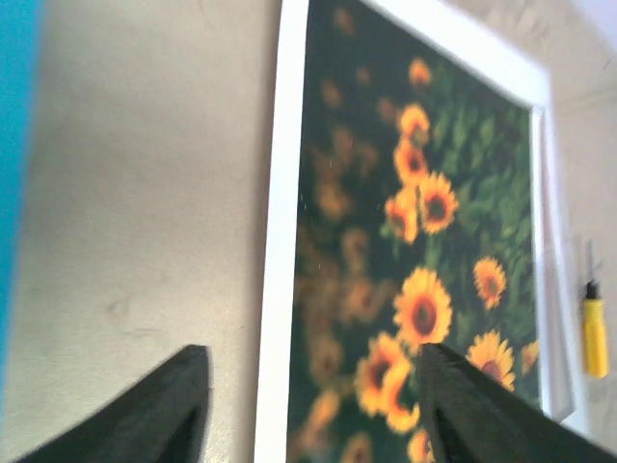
the yellow-handled screwdriver located at column 596, row 349 forward separation from fingertips along the gripper's pointing direction	0.24 m
left or right from the fingertips to the yellow-handled screwdriver located at column 596, row 349	right
